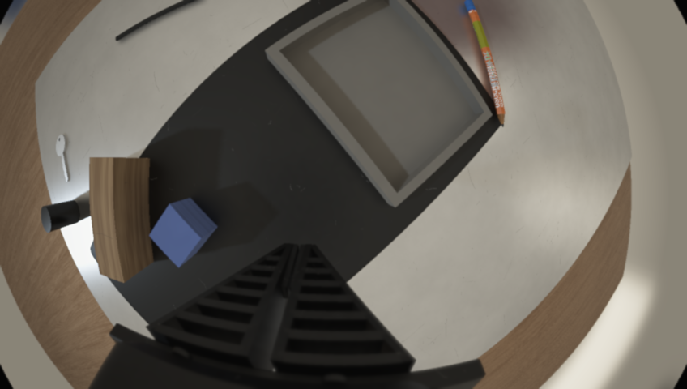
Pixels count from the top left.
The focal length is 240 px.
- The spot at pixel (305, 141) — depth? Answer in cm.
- Roughly 17.4 cm.
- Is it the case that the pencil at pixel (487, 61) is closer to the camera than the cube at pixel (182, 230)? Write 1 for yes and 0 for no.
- 0
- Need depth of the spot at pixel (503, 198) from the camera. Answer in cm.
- Roughly 21.0 cm.
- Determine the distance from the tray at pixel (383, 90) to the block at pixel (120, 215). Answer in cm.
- Roughly 22.5 cm.
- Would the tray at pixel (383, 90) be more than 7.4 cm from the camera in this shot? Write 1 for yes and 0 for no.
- 1
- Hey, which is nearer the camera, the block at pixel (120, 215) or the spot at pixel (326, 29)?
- The block at pixel (120, 215).
